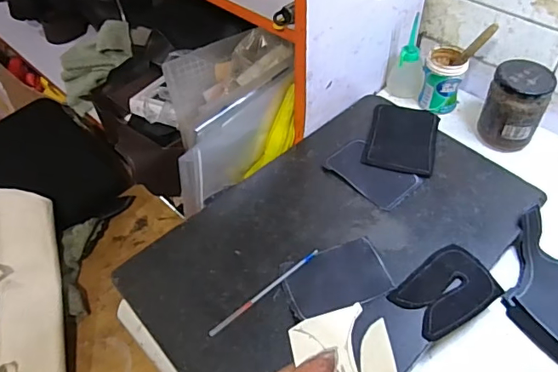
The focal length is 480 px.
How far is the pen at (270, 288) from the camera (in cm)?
44.4
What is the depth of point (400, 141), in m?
0.57
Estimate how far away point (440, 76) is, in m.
0.61
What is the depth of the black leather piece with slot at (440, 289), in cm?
44.0
